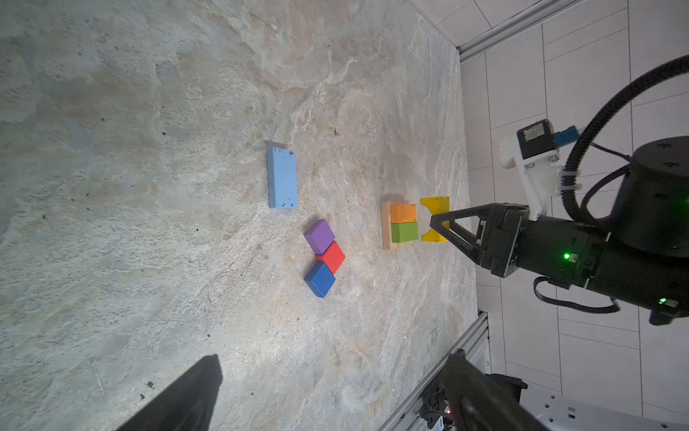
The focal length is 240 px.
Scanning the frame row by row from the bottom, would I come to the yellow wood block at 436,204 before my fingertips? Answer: no
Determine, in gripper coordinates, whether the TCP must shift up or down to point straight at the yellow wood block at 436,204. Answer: down
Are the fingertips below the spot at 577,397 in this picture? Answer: no
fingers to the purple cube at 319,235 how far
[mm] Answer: 207 millimetres
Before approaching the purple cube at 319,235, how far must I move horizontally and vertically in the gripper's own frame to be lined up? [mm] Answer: left 13 millimetres, down 51 millimetres
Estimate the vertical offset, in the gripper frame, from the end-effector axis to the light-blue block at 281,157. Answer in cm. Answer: up 3.5 centimetres
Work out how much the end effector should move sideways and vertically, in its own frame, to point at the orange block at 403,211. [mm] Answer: right 123 millimetres, down 67 millimetres
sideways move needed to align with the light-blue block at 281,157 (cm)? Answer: left 5.3 centimetres
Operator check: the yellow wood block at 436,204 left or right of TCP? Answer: right
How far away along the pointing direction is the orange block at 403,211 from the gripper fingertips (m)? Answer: 0.307 metres
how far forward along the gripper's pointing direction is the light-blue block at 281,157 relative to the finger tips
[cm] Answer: 20.7 centimetres
